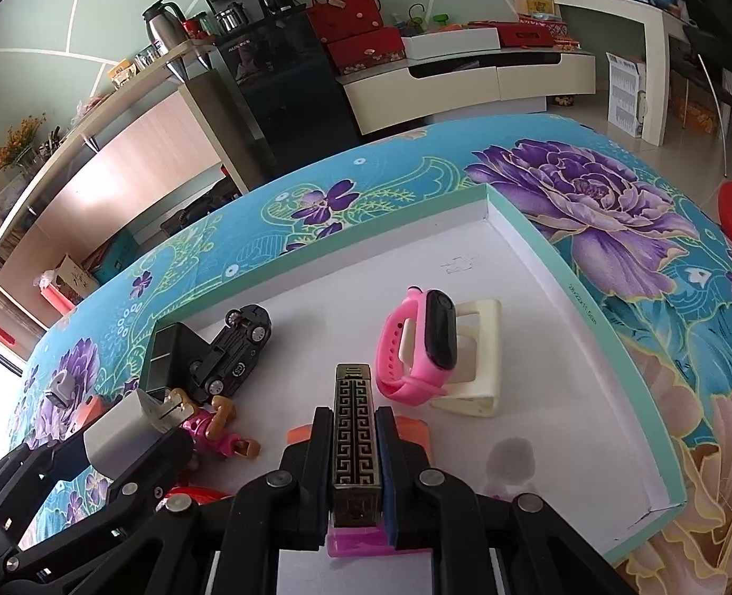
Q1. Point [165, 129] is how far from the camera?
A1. Approximately 103.6 centimeters

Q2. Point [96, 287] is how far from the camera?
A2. Approximately 118.1 centimeters

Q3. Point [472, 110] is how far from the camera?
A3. Approximately 121.9 centimeters

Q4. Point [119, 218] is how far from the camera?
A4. Approximately 122.7 centimeters

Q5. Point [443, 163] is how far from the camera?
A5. Approximately 29.1 centimeters

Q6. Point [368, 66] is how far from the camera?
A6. Approximately 111.6 centimeters

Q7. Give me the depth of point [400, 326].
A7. Approximately 18.3 centimeters

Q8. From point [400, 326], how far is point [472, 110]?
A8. Approximately 142.4 centimeters

